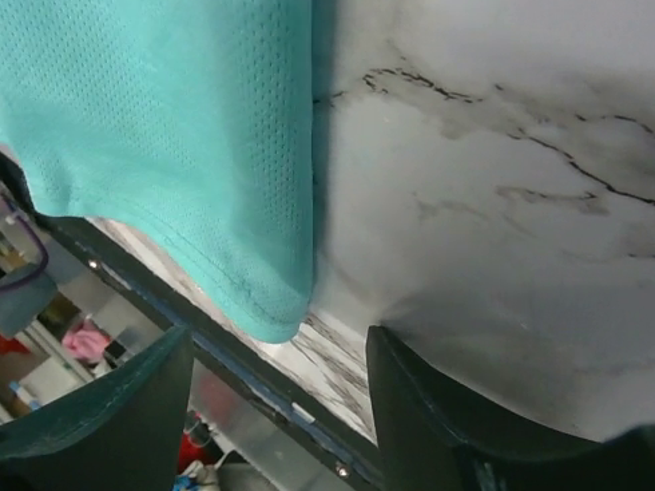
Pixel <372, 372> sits 14.2cm from the camera.
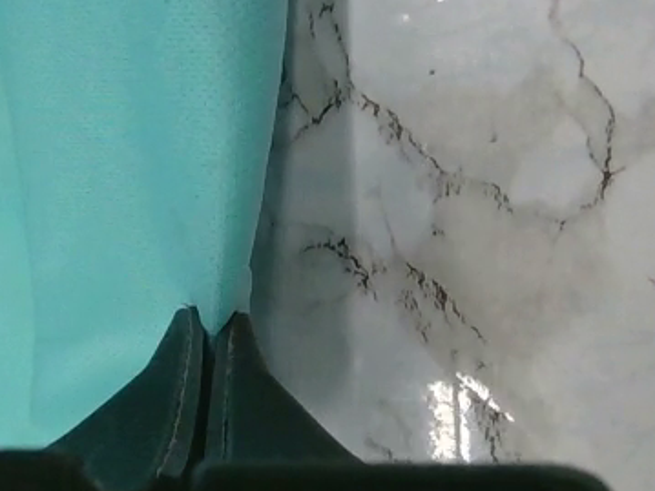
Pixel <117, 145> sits 15.8cm from the camera.
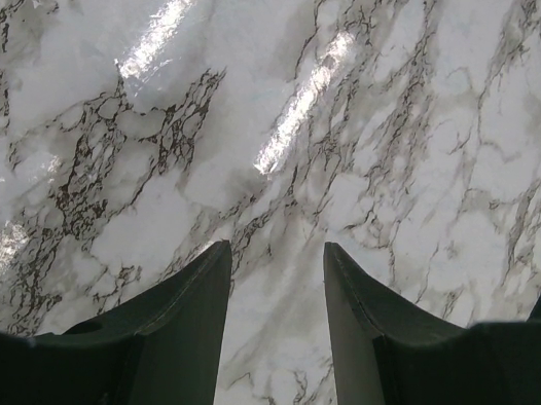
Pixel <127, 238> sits 22.7cm from the camera.
